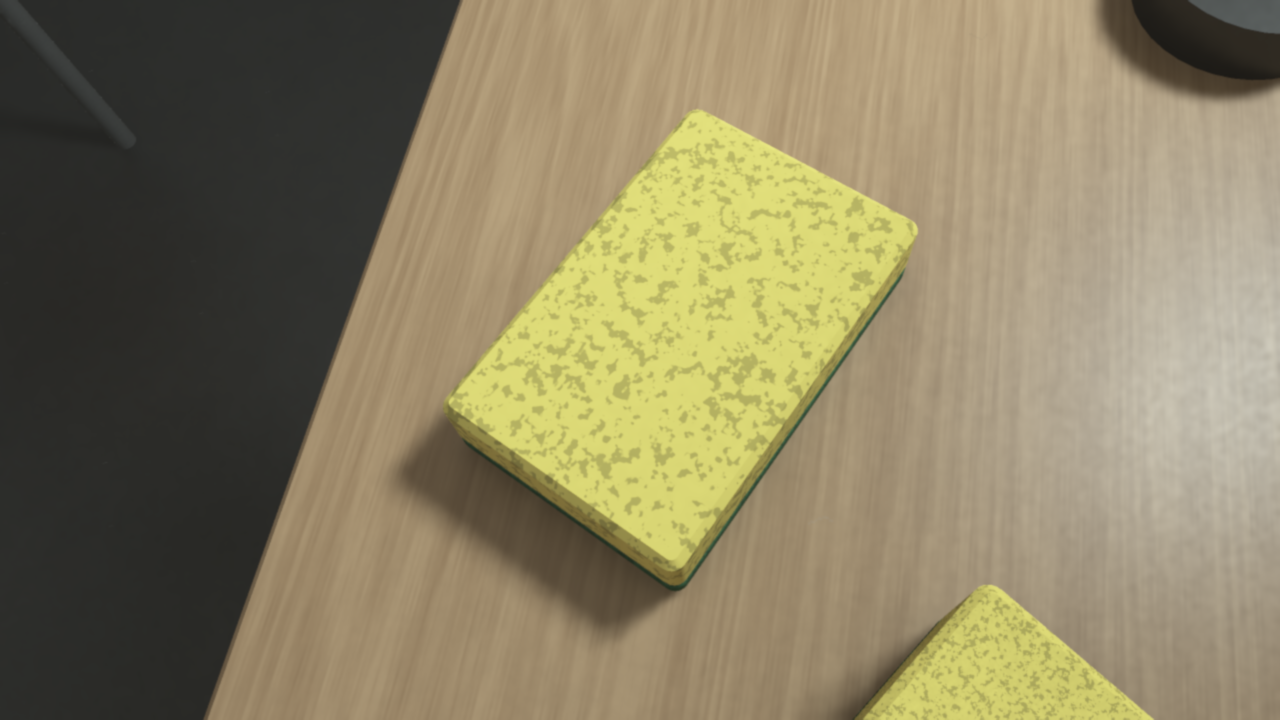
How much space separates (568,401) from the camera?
0.235 metres

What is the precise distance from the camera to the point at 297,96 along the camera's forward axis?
1433 mm

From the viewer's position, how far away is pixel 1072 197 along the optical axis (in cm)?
27.8

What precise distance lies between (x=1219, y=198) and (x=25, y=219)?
151.2cm

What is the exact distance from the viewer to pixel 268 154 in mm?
1393

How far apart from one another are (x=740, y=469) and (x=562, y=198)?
0.108m

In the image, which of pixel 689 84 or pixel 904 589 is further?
pixel 689 84

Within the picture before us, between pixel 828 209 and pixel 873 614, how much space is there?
101 millimetres

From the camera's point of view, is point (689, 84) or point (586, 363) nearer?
point (586, 363)

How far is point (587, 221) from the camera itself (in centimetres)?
28.6

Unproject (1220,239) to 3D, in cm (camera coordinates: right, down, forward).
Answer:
(15.9, -3.3, 26.9)

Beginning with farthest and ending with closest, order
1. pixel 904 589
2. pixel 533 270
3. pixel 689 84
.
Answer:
pixel 689 84
pixel 533 270
pixel 904 589

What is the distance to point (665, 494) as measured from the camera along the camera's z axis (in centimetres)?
22.4

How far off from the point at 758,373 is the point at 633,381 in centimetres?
3.0

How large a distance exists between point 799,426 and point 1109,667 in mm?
90

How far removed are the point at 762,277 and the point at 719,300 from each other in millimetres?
13

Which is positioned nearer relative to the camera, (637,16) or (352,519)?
(352,519)

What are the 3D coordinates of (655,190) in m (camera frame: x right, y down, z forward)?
(0.004, -0.045, 0.259)

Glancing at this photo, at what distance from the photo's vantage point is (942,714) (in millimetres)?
186

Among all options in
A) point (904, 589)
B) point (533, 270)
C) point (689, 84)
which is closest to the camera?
point (904, 589)

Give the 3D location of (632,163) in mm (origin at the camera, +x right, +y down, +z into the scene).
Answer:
(-2, -59, 293)

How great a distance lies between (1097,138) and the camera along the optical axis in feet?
0.936

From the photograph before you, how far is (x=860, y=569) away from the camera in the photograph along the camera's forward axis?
238 millimetres
